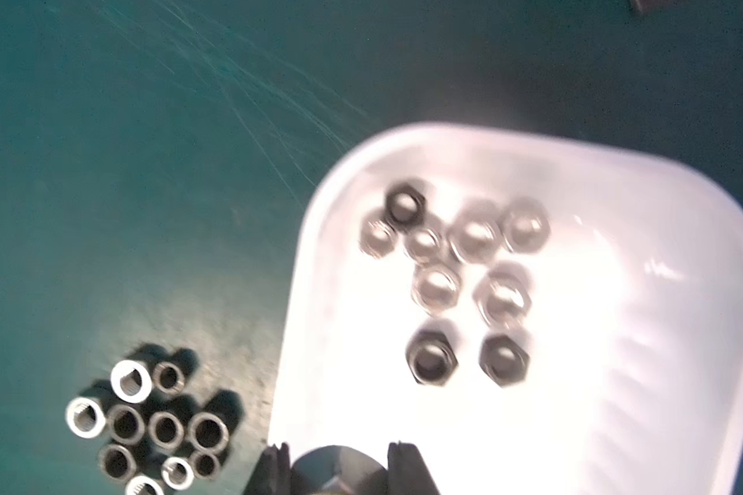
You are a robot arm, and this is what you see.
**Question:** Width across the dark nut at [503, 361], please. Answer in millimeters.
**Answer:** 26 mm

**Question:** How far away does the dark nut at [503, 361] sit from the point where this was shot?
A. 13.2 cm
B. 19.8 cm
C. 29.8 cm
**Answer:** B.

